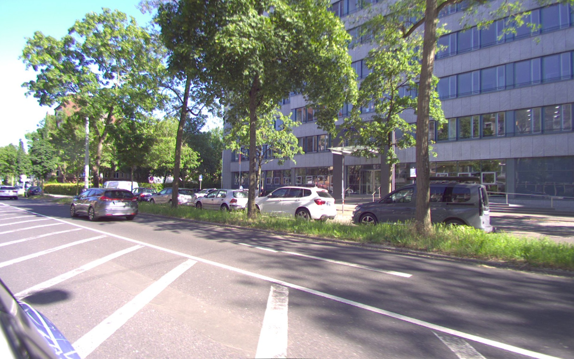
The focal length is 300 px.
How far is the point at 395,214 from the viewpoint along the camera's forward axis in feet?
33.1

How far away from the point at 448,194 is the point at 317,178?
30.9 m

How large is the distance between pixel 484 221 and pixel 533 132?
801 inches

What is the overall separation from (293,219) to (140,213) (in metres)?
6.53

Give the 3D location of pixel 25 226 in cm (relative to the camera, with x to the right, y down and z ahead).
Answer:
(-957, 171, 1110)

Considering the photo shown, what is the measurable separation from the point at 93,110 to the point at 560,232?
28.3 metres

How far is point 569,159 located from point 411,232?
22.5 meters

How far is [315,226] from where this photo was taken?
32.2ft

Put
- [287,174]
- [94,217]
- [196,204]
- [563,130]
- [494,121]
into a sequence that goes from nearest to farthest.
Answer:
[94,217], [196,204], [563,130], [494,121], [287,174]

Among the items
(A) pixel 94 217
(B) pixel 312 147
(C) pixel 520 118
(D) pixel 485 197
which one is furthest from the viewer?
(B) pixel 312 147

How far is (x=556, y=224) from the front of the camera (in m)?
15.4

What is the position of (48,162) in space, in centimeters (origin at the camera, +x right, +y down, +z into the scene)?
(-2820, -186, 3593)

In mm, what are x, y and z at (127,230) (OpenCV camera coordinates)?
(-5303, 1723, 10180)

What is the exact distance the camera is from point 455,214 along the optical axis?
353 inches

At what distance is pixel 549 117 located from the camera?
22412 mm

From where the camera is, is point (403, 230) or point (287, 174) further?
point (287, 174)

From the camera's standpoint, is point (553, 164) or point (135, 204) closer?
point (135, 204)

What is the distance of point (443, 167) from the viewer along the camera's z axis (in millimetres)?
34167

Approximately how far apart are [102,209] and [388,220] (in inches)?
428

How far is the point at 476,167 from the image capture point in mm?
25612

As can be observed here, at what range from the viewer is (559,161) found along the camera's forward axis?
21961 millimetres

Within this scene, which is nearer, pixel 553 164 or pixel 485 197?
pixel 485 197

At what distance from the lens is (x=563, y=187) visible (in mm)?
21818
